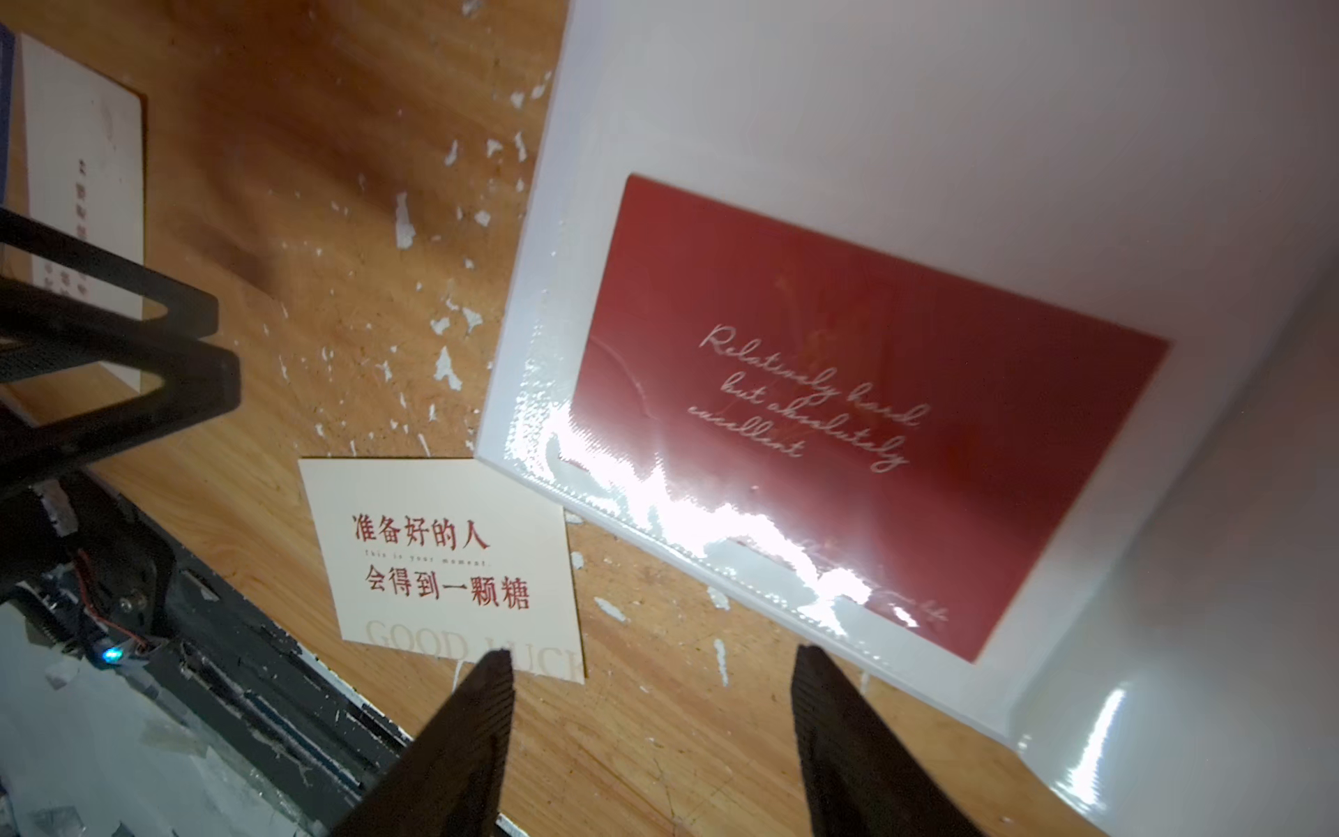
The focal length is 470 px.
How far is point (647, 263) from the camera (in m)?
0.153
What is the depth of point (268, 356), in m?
0.229
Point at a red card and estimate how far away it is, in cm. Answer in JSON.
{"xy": [899, 408], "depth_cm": 13.7}
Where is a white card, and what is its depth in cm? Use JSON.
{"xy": [443, 545], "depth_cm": 21.7}
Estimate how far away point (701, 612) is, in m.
0.183
